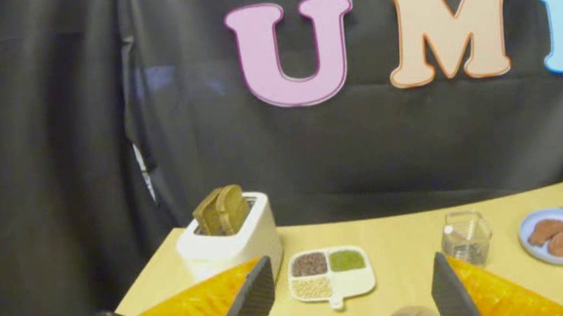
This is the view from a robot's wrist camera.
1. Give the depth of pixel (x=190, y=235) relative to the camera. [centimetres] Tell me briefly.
That's 49.7 cm.
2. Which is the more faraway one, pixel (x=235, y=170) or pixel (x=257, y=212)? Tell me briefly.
Pixel (x=235, y=170) lies farther out.
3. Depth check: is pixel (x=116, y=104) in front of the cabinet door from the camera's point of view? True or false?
I don't see any cabinet door in this image.
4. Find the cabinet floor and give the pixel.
I don't see the cabinet floor anywhere in the frame.
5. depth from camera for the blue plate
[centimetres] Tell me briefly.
42.7 cm or so.
